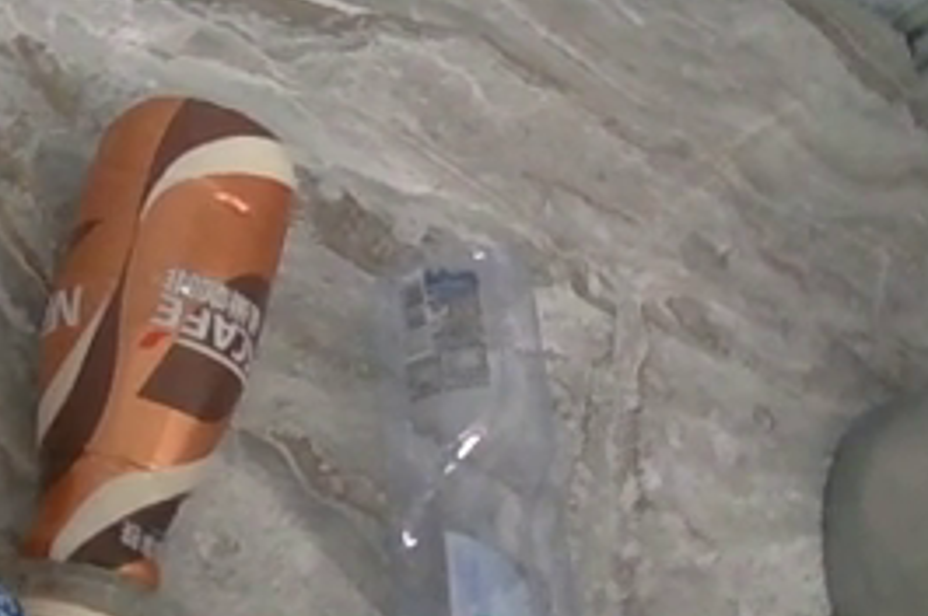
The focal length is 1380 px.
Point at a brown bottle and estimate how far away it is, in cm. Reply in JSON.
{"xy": [173, 257], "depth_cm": 36.8}
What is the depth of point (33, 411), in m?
0.390
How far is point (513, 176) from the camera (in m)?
0.557
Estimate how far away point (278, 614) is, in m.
0.417
